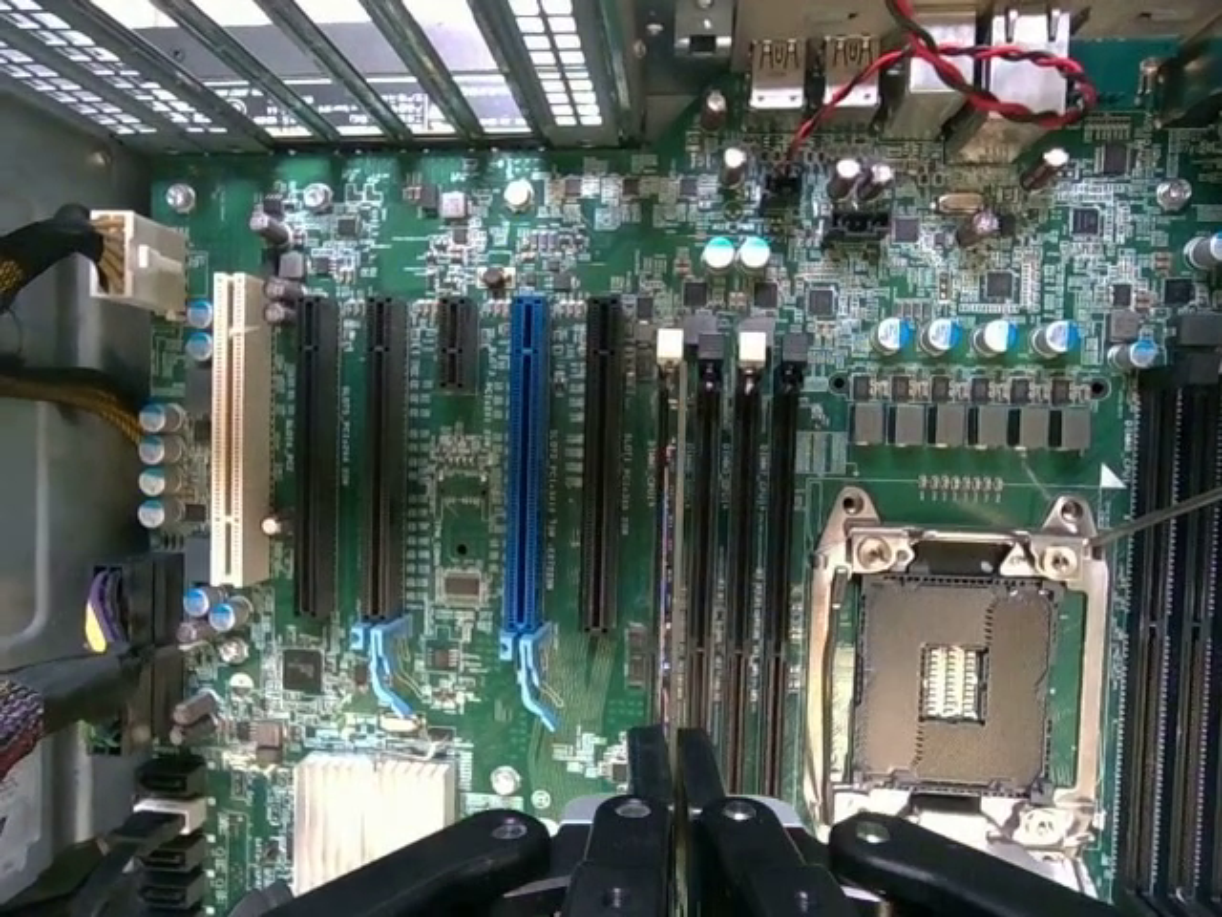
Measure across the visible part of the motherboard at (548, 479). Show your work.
Real span ≈ 27.1 cm
Edge pixels: (151, 486), (1142, 469)
Span in pixels = sqrt((1142 - 151)^2 + (486 - 469)^2) = 991 px
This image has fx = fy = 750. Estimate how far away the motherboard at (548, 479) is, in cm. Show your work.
Distance from the camera = focal length * real span / span in pixels = 750 * 27.1 / 991 = 20.5 cm
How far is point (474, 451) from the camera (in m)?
0.21
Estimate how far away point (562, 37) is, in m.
0.15
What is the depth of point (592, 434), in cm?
20.2
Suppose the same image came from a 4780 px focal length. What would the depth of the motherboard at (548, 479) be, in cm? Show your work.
Distance from the camera = focal length * real span / span in pixels = 4780 * 27.1 / 991 = 130.7 cm
